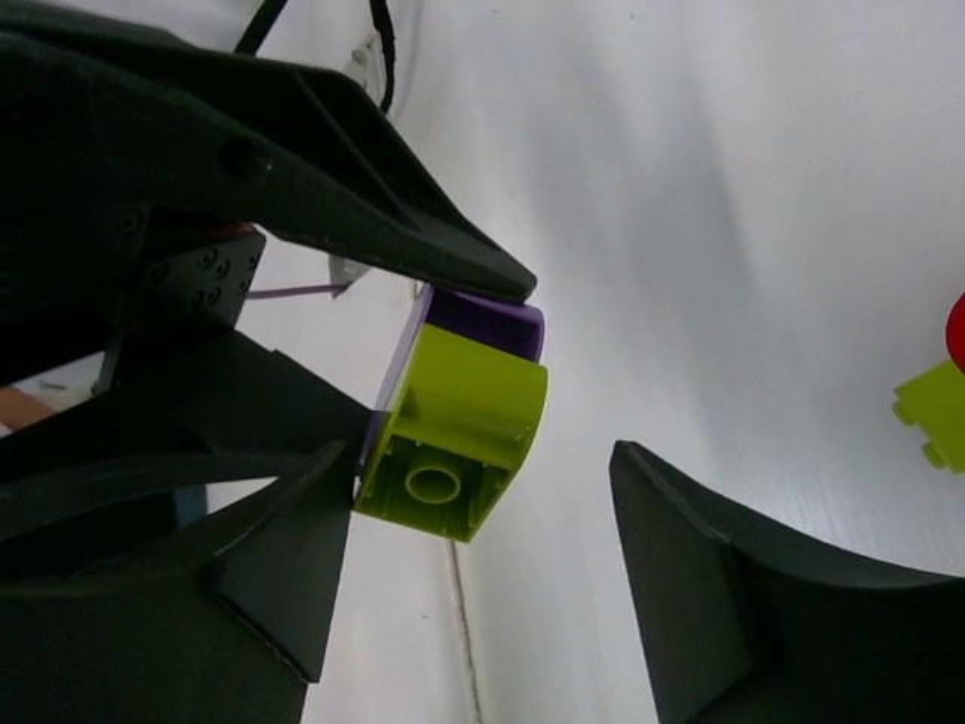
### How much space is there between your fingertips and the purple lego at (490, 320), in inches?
approx. 1.4 inches

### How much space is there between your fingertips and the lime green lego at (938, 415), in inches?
approx. 5.9 inches

